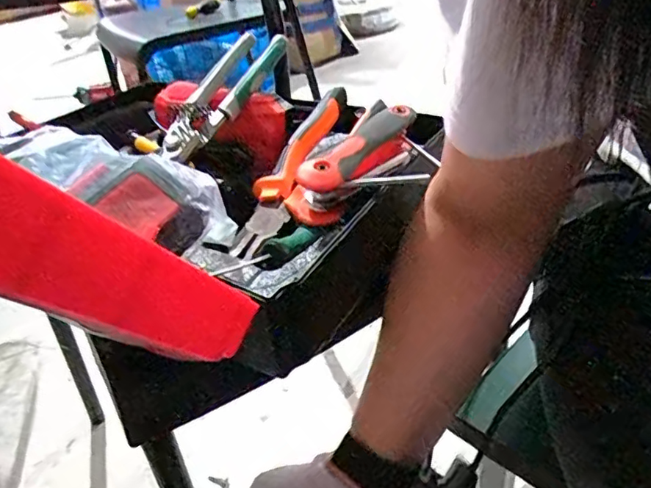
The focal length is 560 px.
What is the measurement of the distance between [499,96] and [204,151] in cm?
24.9

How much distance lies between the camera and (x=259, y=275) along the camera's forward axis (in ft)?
1.07

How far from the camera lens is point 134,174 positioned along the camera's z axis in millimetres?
288

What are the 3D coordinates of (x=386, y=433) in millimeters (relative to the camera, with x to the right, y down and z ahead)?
(42, 132, 391)

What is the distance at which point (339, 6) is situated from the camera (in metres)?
2.75

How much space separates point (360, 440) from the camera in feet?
1.29

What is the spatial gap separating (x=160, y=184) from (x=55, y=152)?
0.232 ft

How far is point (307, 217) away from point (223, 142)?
0.311 feet

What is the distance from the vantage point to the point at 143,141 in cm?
49.7

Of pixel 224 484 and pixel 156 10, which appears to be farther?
pixel 156 10

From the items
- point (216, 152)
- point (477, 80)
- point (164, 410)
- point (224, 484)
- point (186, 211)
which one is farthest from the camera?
point (224, 484)

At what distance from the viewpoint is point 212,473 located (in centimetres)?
78.2

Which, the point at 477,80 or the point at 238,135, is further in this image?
the point at 238,135

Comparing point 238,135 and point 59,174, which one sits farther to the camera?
point 238,135

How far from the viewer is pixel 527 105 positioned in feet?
0.67

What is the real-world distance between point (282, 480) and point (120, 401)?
13.3cm

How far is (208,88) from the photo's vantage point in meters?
0.44

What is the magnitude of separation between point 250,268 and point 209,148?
12.0 cm

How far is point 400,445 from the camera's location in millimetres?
391

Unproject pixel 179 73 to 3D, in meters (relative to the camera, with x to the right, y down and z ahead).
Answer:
(-0.560, -0.656, 2.151)

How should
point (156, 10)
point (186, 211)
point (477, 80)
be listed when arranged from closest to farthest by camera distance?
1. point (477, 80)
2. point (186, 211)
3. point (156, 10)

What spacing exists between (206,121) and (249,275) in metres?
0.15

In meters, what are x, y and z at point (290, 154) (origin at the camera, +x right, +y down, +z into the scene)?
(-0.026, -0.068, 0.424)
